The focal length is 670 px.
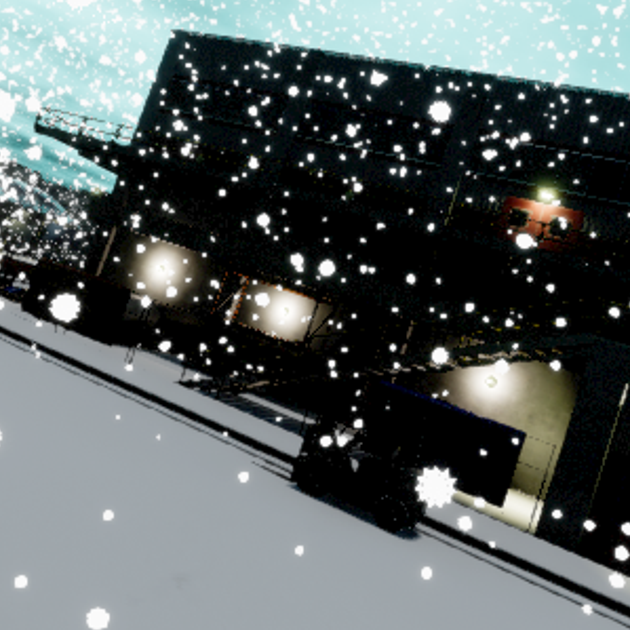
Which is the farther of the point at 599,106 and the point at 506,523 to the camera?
the point at 599,106

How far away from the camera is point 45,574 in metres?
6.75

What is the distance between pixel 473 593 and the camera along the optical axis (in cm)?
1083

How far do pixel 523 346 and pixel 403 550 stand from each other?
7330 mm

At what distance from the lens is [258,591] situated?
808cm

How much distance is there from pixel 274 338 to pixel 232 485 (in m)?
14.7

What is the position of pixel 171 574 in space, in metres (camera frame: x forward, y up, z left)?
(7.74, -2.87, 1.59)

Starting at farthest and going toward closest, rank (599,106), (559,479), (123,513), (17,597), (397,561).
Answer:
(599,106) → (559,479) → (397,561) → (123,513) → (17,597)

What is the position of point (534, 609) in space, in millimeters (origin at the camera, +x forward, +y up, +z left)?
(11051, -4733, -3555)

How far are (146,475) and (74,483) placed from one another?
1.68 m

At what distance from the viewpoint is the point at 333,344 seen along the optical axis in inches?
1095

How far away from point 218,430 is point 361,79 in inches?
750

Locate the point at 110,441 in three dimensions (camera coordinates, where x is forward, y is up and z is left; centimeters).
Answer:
(1242, -225, 368)

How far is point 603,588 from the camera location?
12.8 m

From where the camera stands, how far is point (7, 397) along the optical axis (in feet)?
42.8

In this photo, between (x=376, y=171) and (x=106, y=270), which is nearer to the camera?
(x=376, y=171)

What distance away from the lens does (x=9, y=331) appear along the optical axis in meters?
19.5

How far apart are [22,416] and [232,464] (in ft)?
13.4

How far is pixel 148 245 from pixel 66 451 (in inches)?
893

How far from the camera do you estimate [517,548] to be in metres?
13.8

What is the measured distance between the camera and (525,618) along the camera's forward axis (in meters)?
10.5

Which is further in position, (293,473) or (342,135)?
(342,135)

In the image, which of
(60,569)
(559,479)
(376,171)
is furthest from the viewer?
(376,171)
